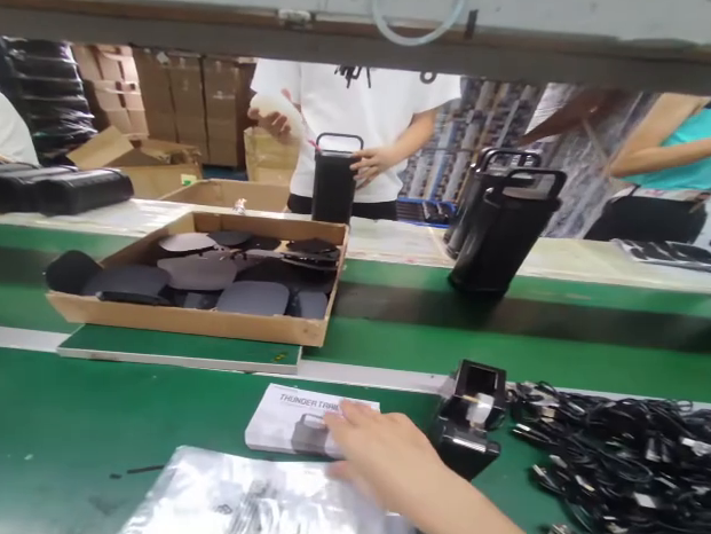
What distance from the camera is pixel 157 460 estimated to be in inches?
11.01

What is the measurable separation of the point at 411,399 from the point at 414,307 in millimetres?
818

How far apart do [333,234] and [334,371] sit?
429mm

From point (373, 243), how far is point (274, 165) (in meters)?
1.30

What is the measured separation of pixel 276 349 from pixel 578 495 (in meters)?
0.36

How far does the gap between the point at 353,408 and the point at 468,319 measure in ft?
1.55

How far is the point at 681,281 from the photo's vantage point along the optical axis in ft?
2.93

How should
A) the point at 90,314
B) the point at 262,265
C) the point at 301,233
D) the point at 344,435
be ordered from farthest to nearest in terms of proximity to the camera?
the point at 301,233, the point at 262,265, the point at 90,314, the point at 344,435

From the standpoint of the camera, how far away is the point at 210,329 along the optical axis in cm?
41.8

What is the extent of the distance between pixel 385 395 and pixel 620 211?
1287 mm

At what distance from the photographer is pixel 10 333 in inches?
15.40

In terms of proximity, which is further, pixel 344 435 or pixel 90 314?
pixel 90 314

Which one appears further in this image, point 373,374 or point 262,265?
point 262,265

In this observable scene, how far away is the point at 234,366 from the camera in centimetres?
39.5

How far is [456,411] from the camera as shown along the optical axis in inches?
13.33

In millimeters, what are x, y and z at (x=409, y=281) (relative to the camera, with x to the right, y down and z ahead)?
(171, 67, 1165)

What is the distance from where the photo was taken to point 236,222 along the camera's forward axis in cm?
79.8

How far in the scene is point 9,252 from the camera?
0.90m

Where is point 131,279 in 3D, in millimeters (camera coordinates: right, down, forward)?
(-300, 21, 466)

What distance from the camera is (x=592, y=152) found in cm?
272.8

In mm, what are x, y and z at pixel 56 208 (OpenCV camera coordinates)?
(-723, -183, 870)

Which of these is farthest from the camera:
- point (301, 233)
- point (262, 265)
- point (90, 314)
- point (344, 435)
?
point (301, 233)
